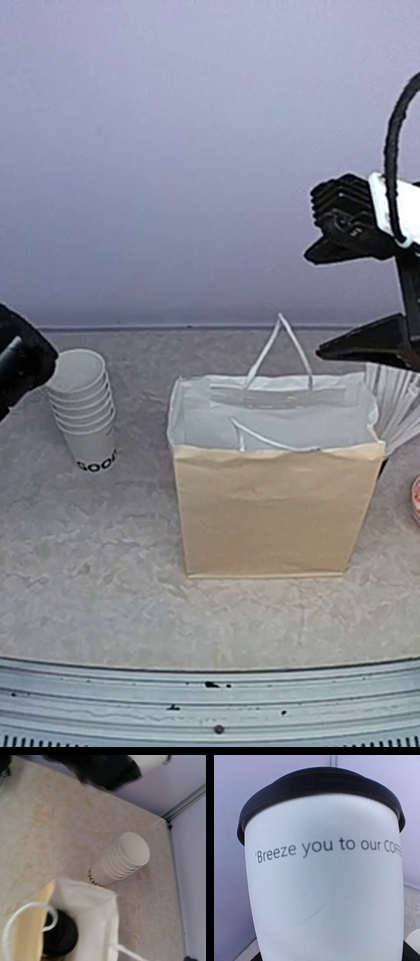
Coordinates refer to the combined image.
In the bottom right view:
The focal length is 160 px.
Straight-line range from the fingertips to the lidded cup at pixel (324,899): 0.060 m.
